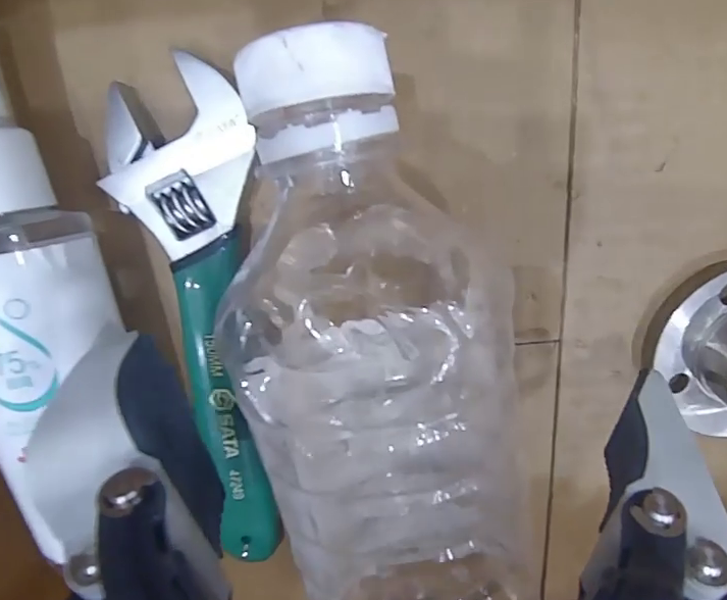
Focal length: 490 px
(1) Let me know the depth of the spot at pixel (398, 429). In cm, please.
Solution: 9.6 cm.
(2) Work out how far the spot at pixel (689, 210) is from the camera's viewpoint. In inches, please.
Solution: 5.3 in.
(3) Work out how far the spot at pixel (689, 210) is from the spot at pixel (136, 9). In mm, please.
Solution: 159 mm.
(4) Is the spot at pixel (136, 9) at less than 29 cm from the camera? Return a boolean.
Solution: True
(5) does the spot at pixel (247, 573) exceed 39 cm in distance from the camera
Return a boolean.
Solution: False
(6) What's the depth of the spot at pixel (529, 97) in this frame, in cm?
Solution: 13.0 cm.
